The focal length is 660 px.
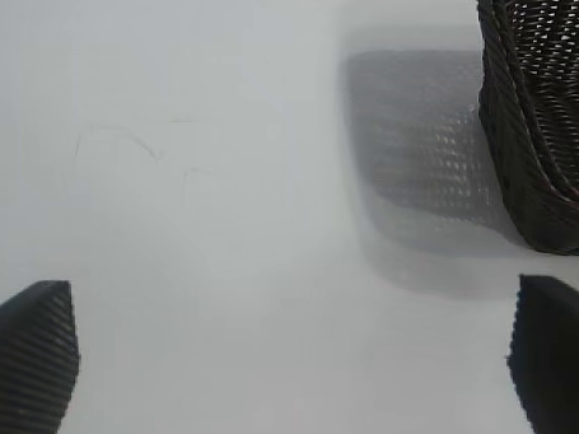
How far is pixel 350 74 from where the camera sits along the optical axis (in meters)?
0.487

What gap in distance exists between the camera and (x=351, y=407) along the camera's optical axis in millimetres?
352

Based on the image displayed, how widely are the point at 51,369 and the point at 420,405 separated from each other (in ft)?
0.908

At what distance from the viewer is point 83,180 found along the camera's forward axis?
0.420m

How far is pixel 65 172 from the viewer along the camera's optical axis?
42.2cm

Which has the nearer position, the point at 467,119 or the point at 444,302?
the point at 444,302

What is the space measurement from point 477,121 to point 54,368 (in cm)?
40.8

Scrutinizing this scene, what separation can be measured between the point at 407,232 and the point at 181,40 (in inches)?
9.04

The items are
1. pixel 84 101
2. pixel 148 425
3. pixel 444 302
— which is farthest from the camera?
pixel 84 101

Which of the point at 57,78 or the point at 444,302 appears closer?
the point at 444,302

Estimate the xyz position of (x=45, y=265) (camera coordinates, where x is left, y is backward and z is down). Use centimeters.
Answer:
(14.0, -38.5, 2.7)

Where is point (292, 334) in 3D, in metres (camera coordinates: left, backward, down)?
(-0.002, -0.372, 0.065)

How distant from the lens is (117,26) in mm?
500

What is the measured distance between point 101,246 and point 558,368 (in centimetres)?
32.2

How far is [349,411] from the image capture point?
352 millimetres

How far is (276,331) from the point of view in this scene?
1.223ft

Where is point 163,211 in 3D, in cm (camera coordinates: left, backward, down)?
(7.8, -41.1, -0.3)

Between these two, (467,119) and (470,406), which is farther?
(467,119)

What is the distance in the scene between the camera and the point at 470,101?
481mm

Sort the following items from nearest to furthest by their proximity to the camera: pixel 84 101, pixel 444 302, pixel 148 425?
pixel 148 425
pixel 444 302
pixel 84 101

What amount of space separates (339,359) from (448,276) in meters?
0.087

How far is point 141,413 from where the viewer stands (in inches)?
13.56

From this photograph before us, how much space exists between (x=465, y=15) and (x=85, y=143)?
12.49 inches
